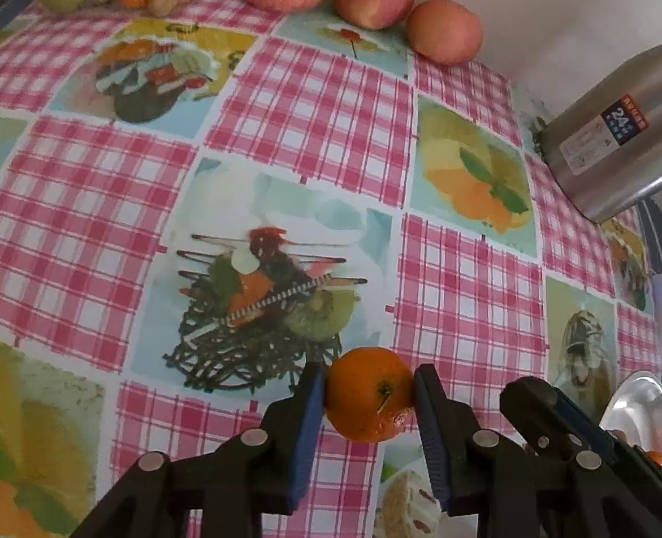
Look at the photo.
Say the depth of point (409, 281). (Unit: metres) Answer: About 0.188 metres.
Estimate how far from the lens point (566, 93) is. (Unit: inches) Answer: 12.9 inches or so.
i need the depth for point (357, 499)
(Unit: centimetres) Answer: The camera is 14.0 centimetres from point (357, 499).
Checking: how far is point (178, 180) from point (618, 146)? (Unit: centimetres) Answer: Roughly 34.1 centimetres in a straight line.
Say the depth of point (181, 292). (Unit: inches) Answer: The camera is 5.9 inches from point (181, 292).
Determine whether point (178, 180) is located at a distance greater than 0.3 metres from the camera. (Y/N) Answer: N.
